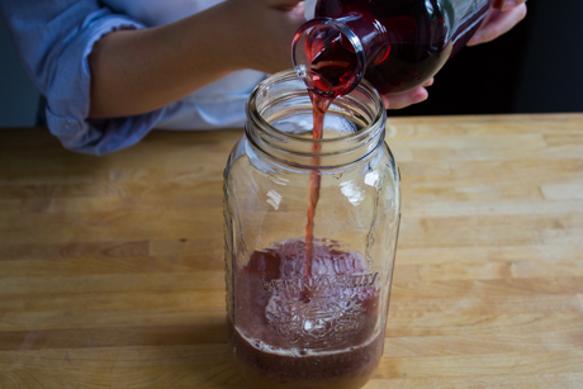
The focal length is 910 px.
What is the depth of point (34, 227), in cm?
73.7
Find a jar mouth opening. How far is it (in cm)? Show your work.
Position in the image: (333, 107)
Endpoints: (246, 107), (384, 115)
Apparent size = √((384 - 246)² + (115 - 107)²) = 138 px
Actual size ≈ 8.5 cm
Distance from the camera = focal length × actual size / apparent size = 910 × 8.5 / 138 = 56.1 cm
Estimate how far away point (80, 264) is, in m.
0.710
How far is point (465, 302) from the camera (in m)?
0.691
